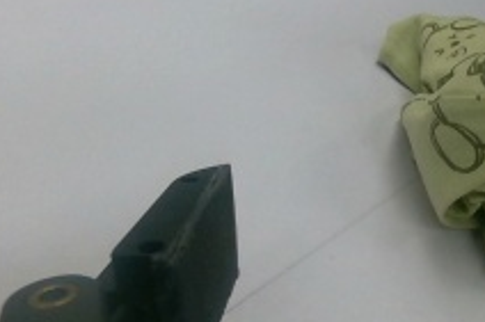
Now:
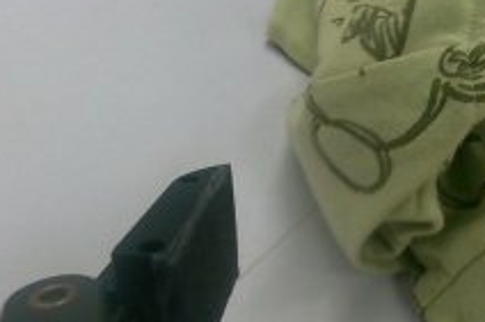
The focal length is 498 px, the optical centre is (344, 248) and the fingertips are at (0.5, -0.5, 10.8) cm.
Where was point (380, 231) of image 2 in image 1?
[462, 198]
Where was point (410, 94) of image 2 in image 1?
out of view
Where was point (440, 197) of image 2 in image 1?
out of view
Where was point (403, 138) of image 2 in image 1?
out of view
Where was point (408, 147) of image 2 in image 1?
out of view
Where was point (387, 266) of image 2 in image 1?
[464, 223]
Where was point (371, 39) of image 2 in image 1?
out of view
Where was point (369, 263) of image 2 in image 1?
[451, 220]
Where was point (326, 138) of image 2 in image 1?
[441, 132]
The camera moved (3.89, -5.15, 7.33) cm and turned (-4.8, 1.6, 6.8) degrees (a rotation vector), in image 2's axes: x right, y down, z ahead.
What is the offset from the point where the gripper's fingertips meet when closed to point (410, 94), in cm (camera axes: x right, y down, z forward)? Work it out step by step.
Same point in image 1: out of view, so can't triangulate
Depth: about 15.4 cm
Right of the camera = (x - centre x) * depth / focal length = (410 - 344) * 15.4 / 498 = 2.0 cm
Down from the camera = (y - centre y) * depth / focal length = (94 - 248) * 15.4 / 498 = -4.8 cm
Offset = (right, down, depth) - fingertips = (2.0, -4.8, 15.4) - (0.5, -0.5, 10.8) = (1.5, -4.3, 4.6) cm
Between the fingers? no
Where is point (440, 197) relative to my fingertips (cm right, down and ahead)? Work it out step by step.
Same point in image 1: out of view, so can't triangulate
Depth: about 18.2 cm
Right of the camera = (x - centre x) * depth / focal length = (440 - 344) * 18.2 / 498 = 3.5 cm
Down from the camera = (y - centre y) * depth / focal length = (197 - 248) * 18.2 / 498 = -1.9 cm
Offset = (right, down, depth) - fingertips = (3.5, -1.9, 18.2) - (0.5, -0.5, 10.8) = (3.0, -1.4, 7.4) cm
Between the fingers? no
